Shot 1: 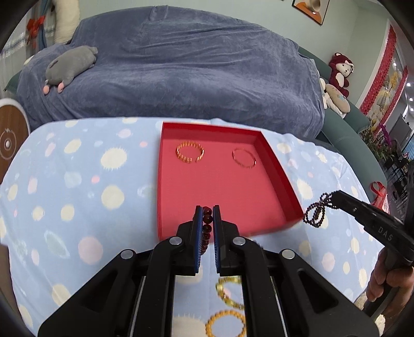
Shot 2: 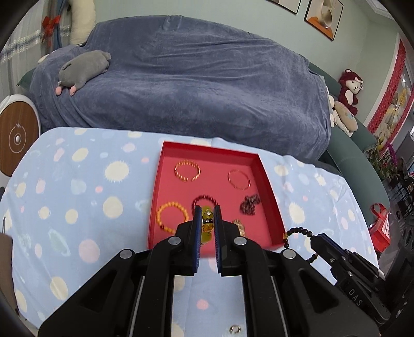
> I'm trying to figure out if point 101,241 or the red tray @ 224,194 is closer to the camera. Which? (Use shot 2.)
Point 101,241.
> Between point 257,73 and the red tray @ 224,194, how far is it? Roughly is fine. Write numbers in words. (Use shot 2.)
One thousand seventy-nine millimetres.
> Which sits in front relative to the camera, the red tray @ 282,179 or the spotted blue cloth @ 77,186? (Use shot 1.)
The spotted blue cloth.
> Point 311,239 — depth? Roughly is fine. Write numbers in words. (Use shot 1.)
Two hundred fifty-eight millimetres.
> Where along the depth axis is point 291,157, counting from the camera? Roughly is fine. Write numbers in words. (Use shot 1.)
Four hundred nine millimetres.
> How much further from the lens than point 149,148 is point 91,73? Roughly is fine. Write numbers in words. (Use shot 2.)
Two hundred ninety-seven millimetres.
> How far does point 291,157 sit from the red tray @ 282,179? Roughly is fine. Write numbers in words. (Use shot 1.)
One hundred forty-seven millimetres.
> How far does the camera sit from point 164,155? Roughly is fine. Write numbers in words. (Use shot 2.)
Three hundred seventy-eight millimetres.
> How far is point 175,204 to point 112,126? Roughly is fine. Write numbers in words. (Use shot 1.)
Two hundred seventy-seven millimetres.
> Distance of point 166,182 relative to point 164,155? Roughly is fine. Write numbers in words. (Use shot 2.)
Seventy-seven millimetres.
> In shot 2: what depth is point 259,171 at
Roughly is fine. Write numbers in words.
Three hundred eighty-three millimetres.
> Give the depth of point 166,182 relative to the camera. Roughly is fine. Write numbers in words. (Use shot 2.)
Three hundred thirty-five millimetres.
